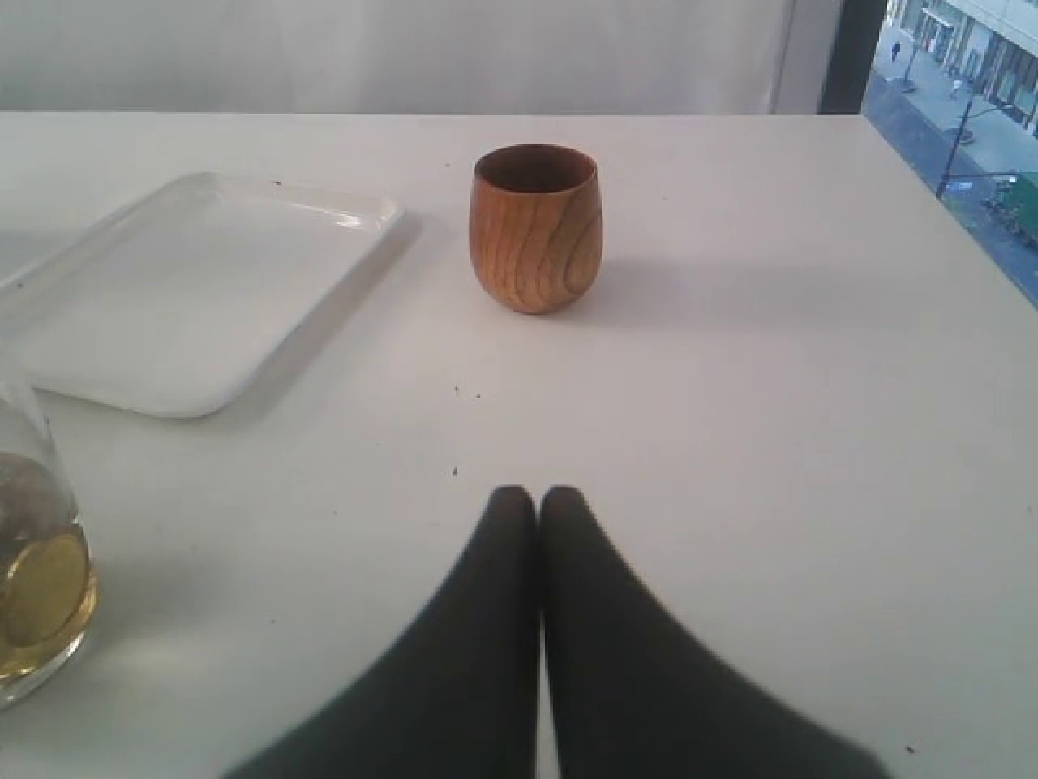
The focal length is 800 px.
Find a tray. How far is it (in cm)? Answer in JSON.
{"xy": [177, 292], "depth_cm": 47.1}
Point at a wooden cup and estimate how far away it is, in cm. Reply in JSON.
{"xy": [534, 226], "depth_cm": 40.8}
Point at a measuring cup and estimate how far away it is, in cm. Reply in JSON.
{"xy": [33, 586], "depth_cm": 25.4}
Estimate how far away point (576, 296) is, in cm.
44.5
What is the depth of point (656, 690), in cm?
6.7
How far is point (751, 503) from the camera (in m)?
0.339
